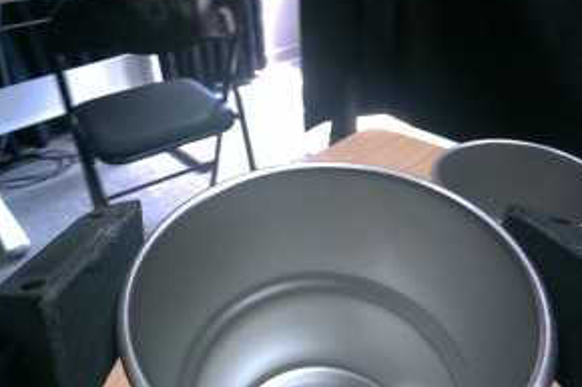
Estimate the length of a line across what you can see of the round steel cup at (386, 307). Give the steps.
Actual size ≈ 7.4 cm
Edge pixels: (121, 305), (546, 309)
Apparent size = √((546 - 121)² + (309 - 305)²) = 425 px
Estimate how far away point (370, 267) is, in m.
0.111
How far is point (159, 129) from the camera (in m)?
1.064
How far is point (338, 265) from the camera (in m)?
0.114
